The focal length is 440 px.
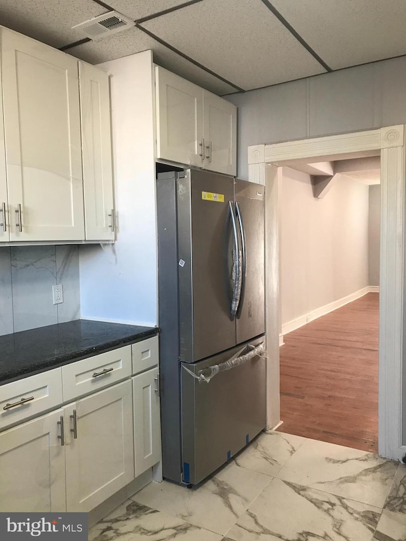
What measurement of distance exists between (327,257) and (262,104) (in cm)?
512

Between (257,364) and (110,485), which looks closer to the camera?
(110,485)

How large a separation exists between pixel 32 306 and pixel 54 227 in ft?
1.79

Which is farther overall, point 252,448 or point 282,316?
point 282,316

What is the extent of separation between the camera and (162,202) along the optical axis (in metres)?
2.40

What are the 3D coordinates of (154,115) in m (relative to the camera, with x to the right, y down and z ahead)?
(-0.26, -0.84, 2.39)

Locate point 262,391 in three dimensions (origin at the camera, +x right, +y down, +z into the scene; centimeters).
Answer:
(41, 83, 305)

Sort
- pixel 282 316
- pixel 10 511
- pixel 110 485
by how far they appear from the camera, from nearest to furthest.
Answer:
pixel 10 511
pixel 110 485
pixel 282 316

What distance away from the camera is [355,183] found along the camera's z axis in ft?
30.8

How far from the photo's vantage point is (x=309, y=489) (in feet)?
7.95

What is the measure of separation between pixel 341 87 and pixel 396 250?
1.05 meters

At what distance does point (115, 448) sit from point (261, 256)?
1.49 meters

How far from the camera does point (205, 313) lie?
95.2 inches

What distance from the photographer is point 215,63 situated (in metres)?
2.57

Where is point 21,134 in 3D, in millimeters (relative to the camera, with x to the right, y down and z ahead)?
(-826, -622, 2023)

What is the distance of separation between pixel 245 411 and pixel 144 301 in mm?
991

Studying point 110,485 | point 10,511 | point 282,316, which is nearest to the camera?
point 10,511

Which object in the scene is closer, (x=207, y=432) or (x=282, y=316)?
(x=207, y=432)

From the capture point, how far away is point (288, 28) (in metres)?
2.15

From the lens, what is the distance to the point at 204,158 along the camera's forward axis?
9.17 feet

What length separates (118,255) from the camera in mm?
2588

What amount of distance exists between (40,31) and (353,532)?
110 inches

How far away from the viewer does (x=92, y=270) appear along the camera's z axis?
107 inches
